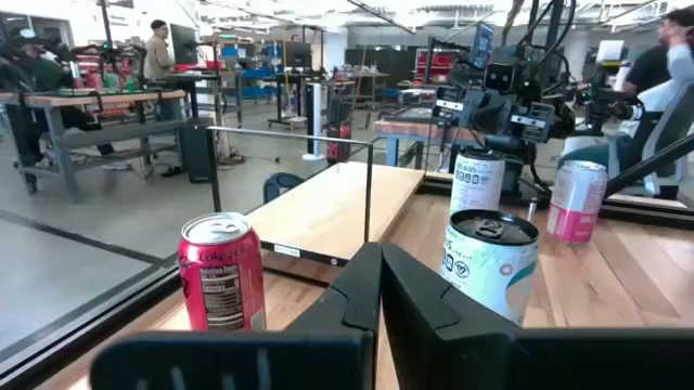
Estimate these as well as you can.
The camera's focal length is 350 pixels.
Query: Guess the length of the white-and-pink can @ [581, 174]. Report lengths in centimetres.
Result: 13cm
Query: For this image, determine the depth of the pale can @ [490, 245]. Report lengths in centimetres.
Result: 21cm
